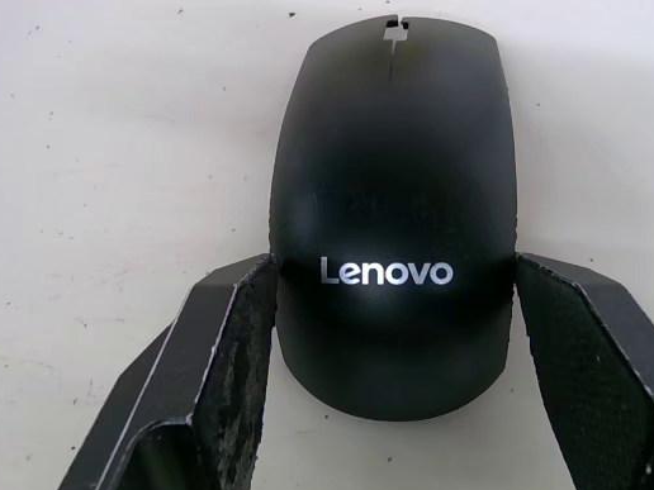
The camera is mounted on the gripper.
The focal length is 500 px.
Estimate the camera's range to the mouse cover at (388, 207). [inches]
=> Estimated at 3.7 inches.
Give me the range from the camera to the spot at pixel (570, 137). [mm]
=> Depth: 119 millimetres.
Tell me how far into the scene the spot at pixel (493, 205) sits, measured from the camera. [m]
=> The depth is 0.096 metres.
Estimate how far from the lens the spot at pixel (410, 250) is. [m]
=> That's 0.092 metres.
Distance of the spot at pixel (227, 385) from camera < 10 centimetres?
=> yes
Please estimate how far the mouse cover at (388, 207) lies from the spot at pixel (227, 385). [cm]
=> That's roughly 4.5 centimetres.
